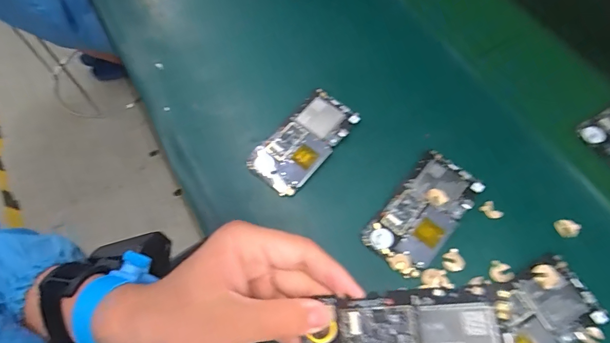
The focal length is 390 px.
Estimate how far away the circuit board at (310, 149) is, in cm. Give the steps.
Edges: (337, 100), (264, 181)
Physical size ≈ 12.0 cm
Apparent size = √((337 − 264)² + (181 − 100)²) = 109 px
Depth = focal length × physical size ÷ apparent size = 390 × 12.0 ÷ 109 = 42.9 cm
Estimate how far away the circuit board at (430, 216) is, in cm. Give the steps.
Edges: (455, 165), (385, 257)
Physical size ≈ 11.5 cm
Apparent size = √((455 − 385)² + (257 − 165)²) = 116 px
Depth = focal length × physical size ÷ apparent size = 390 × 11.5 ÷ 116 = 38.7 cm
